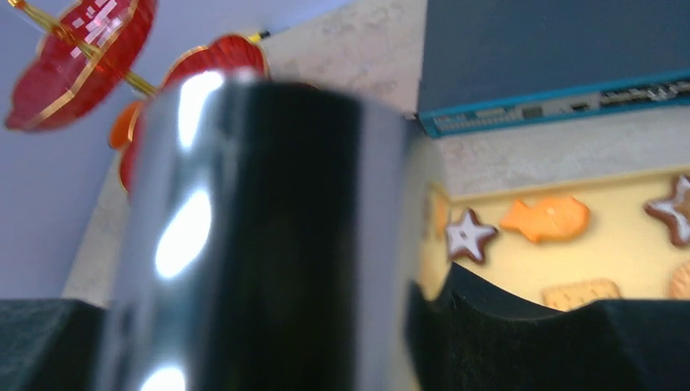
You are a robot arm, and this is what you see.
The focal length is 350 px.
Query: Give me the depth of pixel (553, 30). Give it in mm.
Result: 304
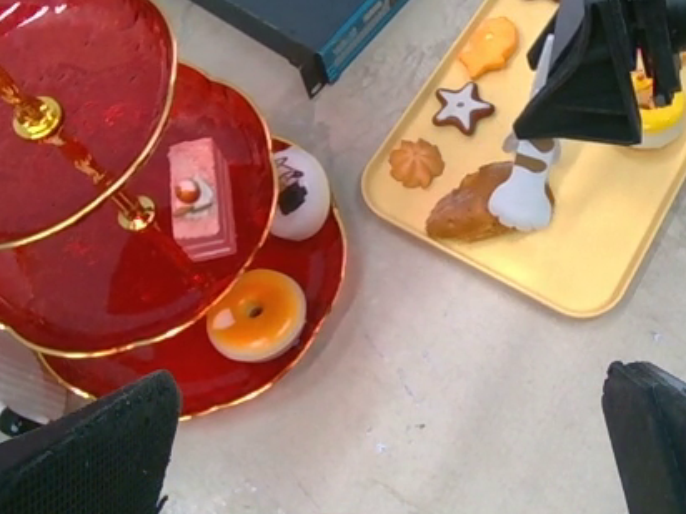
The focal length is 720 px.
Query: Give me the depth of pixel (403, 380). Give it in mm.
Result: 511
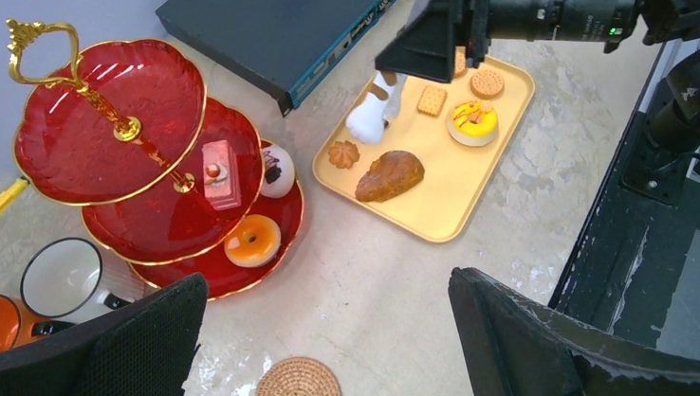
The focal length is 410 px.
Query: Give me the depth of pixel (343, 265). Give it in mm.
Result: 516
